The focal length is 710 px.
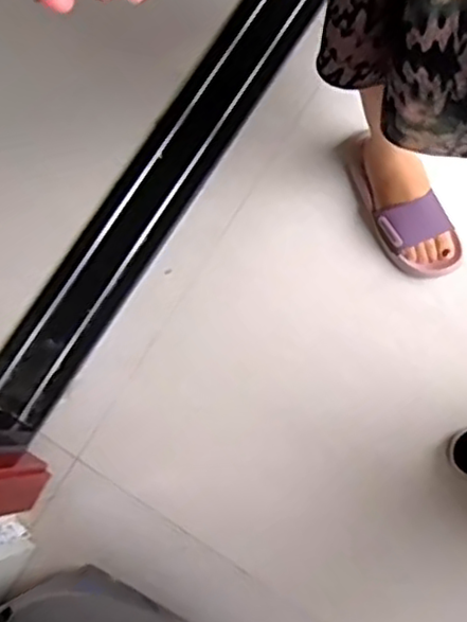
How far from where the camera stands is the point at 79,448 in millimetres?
1073

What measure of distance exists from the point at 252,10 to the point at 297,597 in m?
0.92

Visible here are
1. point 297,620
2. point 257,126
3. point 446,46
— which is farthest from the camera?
point 257,126

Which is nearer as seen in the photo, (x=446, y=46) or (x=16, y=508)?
(x=446, y=46)

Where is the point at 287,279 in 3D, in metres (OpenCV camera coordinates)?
(0.084, -0.049, 1.076)

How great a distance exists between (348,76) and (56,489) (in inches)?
28.03

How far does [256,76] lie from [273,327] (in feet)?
1.35

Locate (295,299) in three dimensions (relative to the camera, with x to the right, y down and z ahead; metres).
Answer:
(0.097, -0.018, 1.073)

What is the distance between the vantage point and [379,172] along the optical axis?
1.04m

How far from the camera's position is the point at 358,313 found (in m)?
1.06

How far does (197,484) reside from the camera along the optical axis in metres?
1.05

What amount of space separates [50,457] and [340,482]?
0.43 meters

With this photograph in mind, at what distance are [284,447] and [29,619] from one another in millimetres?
490

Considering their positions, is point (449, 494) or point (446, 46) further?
point (449, 494)

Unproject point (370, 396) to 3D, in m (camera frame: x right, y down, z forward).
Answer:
(0.206, 0.128, 1.055)

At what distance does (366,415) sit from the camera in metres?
1.06

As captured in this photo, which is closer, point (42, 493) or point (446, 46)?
point (446, 46)

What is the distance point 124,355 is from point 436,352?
1.550ft

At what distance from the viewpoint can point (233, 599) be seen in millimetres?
1032

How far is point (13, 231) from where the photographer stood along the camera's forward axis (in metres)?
1.18

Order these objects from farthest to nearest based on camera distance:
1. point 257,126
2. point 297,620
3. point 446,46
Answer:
point 257,126 → point 297,620 → point 446,46

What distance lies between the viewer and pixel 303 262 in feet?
3.53

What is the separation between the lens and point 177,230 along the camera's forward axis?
1.11m
